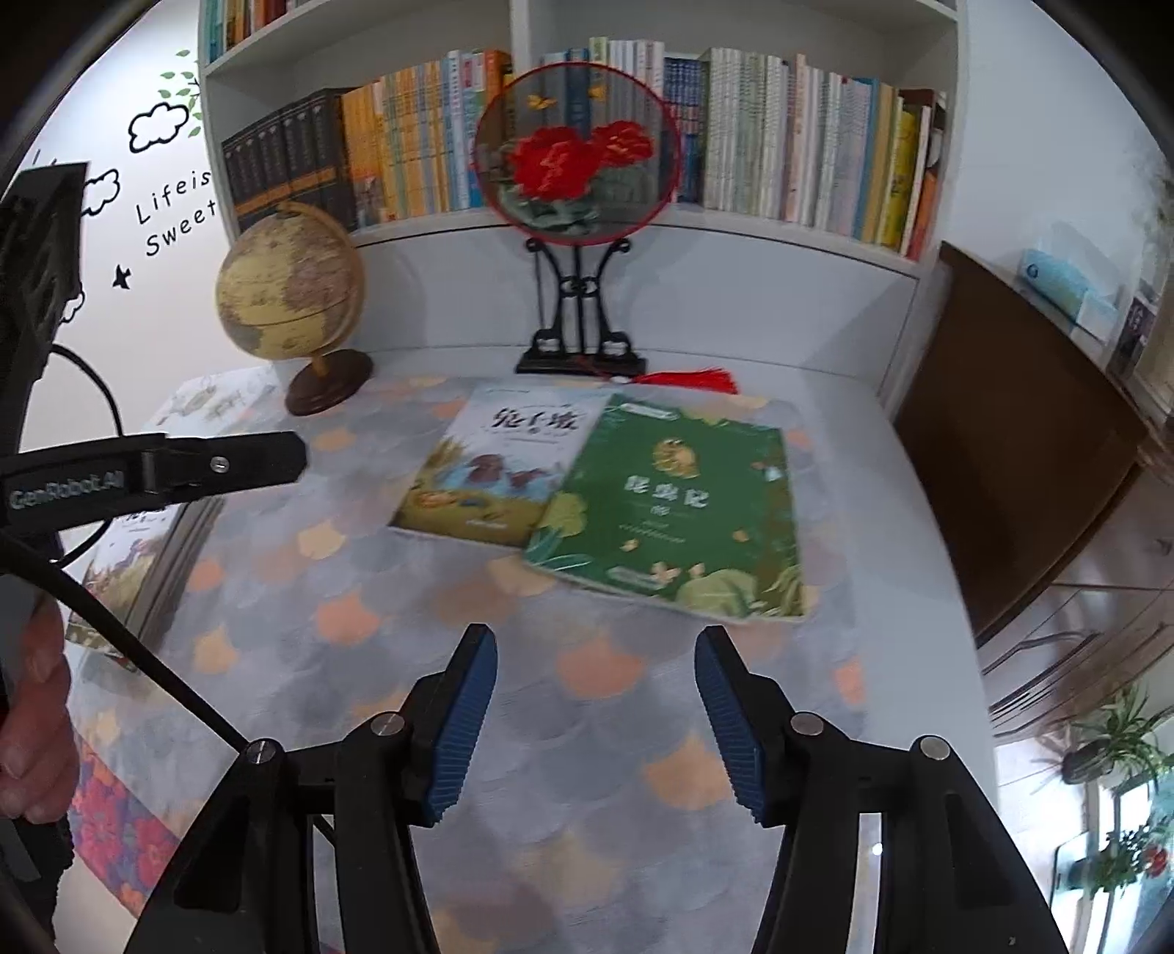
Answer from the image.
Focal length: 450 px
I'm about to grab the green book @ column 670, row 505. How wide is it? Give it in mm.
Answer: Best guess: 193 mm.
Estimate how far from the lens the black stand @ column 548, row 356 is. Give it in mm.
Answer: Somewhere near 513 mm.
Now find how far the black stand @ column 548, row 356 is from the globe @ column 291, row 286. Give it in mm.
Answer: My estimate is 313 mm.
